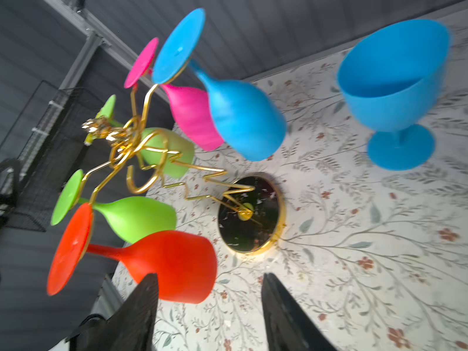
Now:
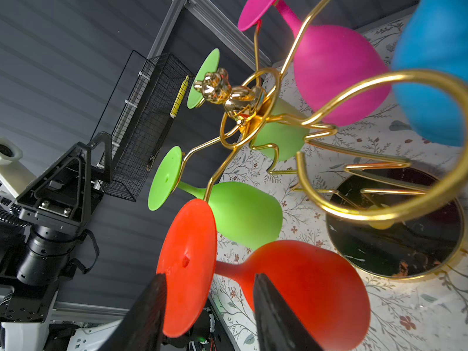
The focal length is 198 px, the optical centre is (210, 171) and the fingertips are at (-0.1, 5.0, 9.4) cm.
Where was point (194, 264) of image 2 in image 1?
[75, 244]
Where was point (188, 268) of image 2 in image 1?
[72, 249]
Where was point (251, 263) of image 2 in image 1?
[131, 247]
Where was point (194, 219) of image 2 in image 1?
[82, 218]
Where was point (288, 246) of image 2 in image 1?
[162, 233]
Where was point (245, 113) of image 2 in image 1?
[125, 144]
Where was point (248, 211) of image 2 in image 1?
[146, 217]
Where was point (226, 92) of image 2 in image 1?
[107, 131]
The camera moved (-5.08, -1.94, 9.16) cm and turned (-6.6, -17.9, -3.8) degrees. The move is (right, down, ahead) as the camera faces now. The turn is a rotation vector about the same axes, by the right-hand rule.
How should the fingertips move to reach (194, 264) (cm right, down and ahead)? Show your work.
Same point in image 1: (75, 244)
Lens distortion: small
Corrected for the turn = (75, 244) rotated by (6.6, 17.9, 3.8) degrees = (151, 205)
Disparity in y = 205 - 264 = -59 px
Pixels from centre = 205 - 171 = 34 px
Depth = (focal length * move down - pixels from centre * move ahead) / disparity = (198 * (-1.94) - 34 * 9.16) / (-59) = (-384.12 - 311.44) / (-59) = -695.56 / (-59) = 11.8 cm
Right of the camera ~ -1.0 cm
Down from the camera ~ 5.2 cm
Offset = (right, down, depth) - fingertips = (-1.0, 5.2, 11.8) - (-0.1, 5.0, 9.4) = (-0.9, 0.2, 2.4) cm
Is that point where the fingertips would close? no
